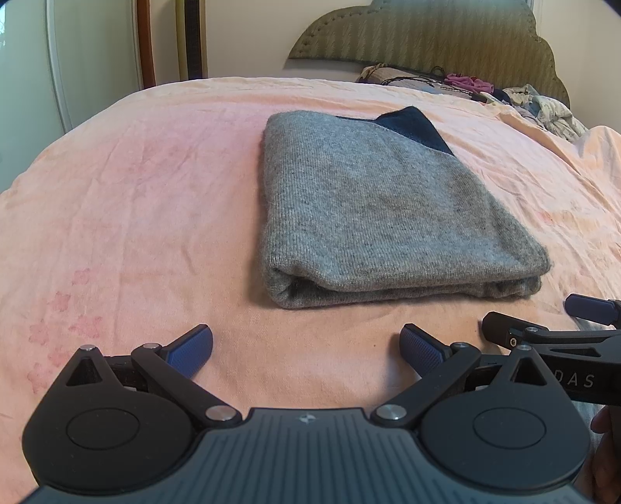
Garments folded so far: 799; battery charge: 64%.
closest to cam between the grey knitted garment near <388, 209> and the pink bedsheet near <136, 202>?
The grey knitted garment.
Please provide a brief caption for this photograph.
Grey knitted garment on a pink bed
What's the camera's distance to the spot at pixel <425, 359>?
Roughly 100 millimeters.
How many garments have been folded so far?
A total of 799 garments have been folded so far.
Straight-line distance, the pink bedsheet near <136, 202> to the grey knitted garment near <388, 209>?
Roughly 207 millimeters.
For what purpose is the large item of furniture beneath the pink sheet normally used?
Sleeping or resting
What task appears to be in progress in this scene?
Folding a garment on a bed
